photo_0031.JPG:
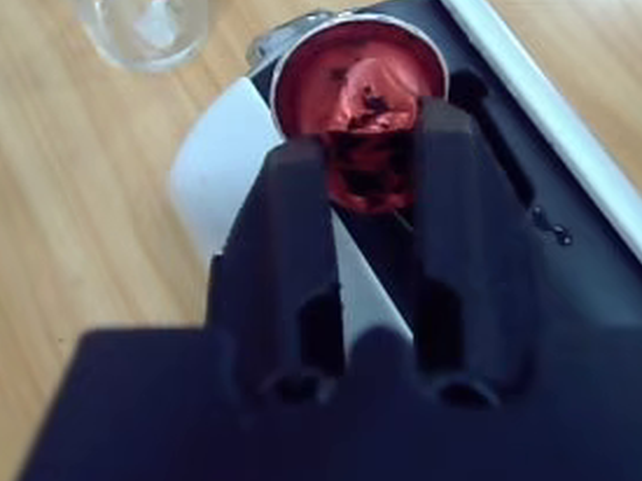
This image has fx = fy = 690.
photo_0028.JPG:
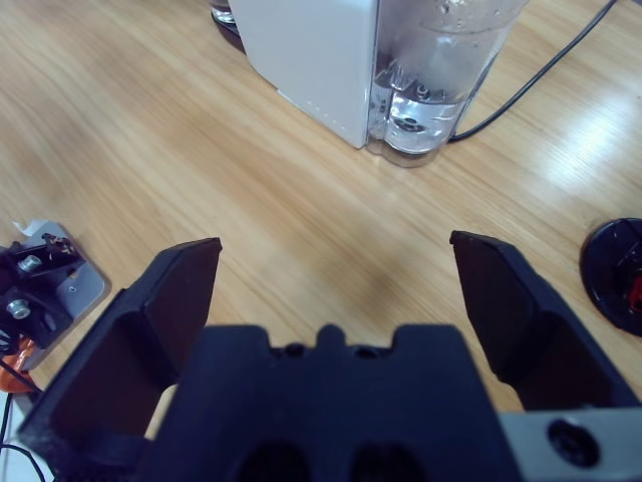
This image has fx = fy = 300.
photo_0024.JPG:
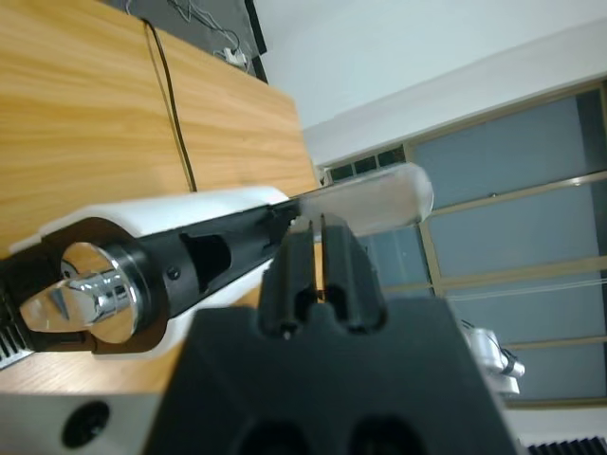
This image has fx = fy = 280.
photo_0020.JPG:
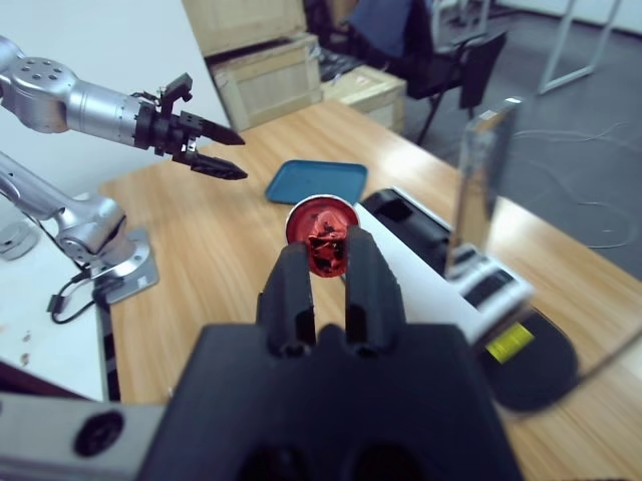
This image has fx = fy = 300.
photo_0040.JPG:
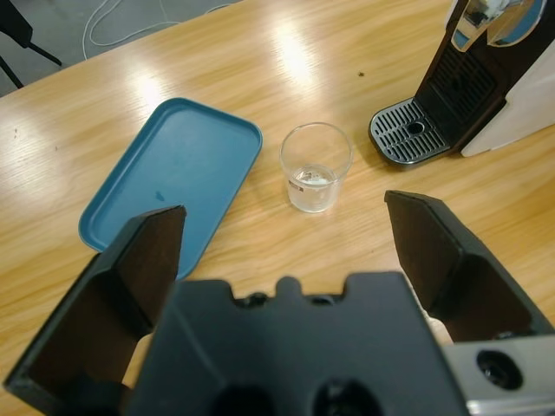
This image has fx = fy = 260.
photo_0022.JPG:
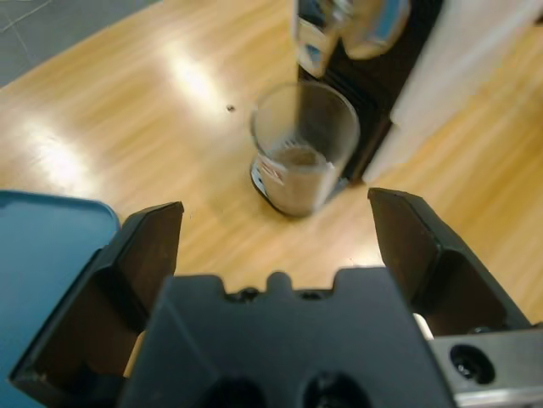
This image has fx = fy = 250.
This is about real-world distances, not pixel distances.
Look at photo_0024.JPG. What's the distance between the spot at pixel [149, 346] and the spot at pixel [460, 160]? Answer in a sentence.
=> That's roughly 2571 mm.
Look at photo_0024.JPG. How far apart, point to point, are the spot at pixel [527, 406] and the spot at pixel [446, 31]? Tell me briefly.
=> Roughly 3136 mm.
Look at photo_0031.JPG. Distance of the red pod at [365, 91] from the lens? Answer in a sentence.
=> It's roughly 117 mm from the lens.
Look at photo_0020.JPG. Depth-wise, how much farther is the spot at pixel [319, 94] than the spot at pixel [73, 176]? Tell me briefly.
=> Close to 373 mm.
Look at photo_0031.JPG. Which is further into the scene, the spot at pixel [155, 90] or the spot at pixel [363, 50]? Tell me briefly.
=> The spot at pixel [155, 90], by depth.
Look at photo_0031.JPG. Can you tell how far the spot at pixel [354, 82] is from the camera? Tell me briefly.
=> 118 mm.
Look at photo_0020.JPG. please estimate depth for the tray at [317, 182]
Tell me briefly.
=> About 750 mm.
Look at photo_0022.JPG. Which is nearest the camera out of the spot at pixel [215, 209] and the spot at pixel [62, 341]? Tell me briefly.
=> The spot at pixel [62, 341], it seems.
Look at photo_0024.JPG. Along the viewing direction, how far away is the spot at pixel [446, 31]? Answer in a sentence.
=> It's roughly 1957 mm from the lens.
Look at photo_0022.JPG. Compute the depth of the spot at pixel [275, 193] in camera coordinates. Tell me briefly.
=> Approximately 206 mm.
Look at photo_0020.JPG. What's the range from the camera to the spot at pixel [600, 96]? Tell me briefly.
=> 2346 mm or so.
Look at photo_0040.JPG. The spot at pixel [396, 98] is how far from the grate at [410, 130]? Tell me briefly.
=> Best guess: 71 mm.
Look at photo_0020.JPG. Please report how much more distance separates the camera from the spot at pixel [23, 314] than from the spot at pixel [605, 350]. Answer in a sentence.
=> The gap is 162 mm.
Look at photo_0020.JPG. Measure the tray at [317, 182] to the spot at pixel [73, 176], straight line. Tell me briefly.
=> 706 mm
